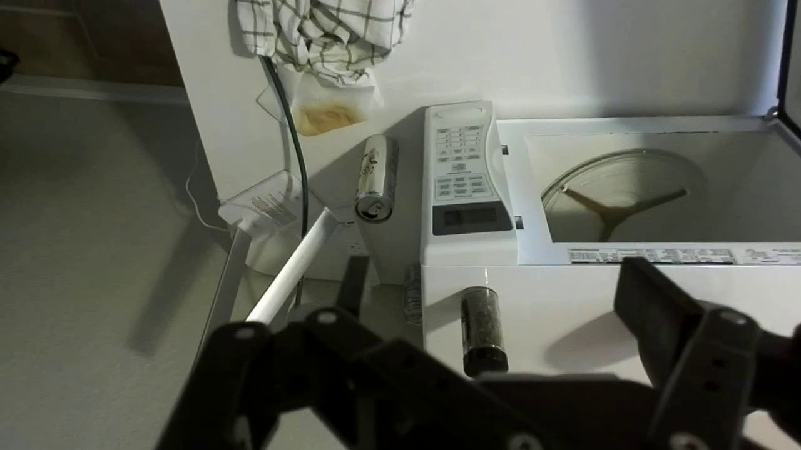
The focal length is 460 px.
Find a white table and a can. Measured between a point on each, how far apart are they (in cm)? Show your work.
White table: pixel (501, 56), depth ≈ 63.9 cm
Can: pixel (378, 177), depth ≈ 65.9 cm
Difference across the image ≈ 24.0 cm
Depth difference = 65.9 - 63.9 = 2.0 cm
Total distance = √(difference across the image² + depth difference²) = √(24.0² + 2.0²) = 24.1 cm
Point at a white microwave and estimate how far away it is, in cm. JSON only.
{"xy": [467, 247], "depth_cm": 47.3}
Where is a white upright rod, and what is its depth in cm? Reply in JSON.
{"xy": [294, 269], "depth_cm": 66.0}
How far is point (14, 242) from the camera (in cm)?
105.3
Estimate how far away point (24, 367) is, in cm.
84.9
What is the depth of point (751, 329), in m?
0.11
